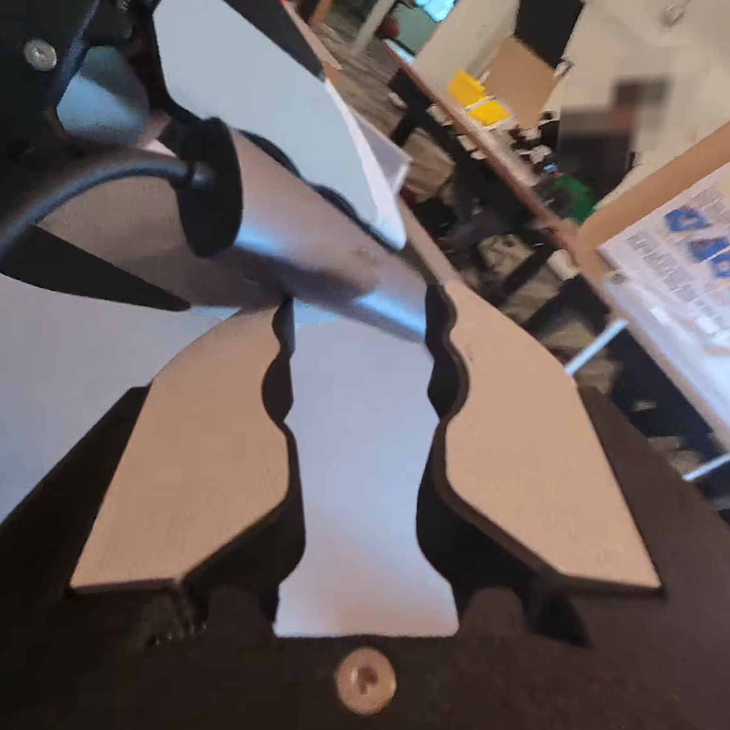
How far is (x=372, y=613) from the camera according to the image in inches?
10.71

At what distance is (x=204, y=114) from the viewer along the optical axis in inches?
4.67

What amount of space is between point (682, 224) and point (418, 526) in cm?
48.8

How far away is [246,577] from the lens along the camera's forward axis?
0.235ft

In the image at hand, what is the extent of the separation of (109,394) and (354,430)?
15.9cm

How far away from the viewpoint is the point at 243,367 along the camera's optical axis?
0.321 ft

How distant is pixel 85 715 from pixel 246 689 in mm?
15

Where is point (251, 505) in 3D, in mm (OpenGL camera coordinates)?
(-16, -19, -73)

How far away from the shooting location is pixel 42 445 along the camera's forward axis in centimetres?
21.7

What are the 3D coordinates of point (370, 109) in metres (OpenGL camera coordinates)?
(0.046, 2.363, -4.448)

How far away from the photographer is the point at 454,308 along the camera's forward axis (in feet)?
0.380

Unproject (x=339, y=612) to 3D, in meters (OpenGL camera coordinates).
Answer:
(-0.013, -0.121, -0.259)

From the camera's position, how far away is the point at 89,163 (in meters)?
0.086

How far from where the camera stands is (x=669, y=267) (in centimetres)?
44.9

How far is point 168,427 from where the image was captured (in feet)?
0.280
